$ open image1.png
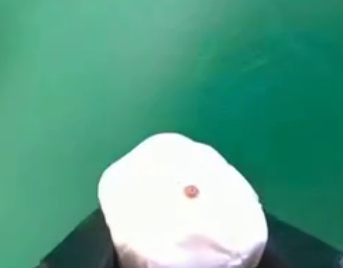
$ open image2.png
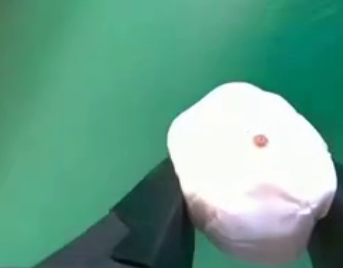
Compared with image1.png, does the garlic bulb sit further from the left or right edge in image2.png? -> Left
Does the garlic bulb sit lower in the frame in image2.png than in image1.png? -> No
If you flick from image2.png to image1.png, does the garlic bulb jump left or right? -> Left
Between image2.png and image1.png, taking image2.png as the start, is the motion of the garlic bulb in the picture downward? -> Yes
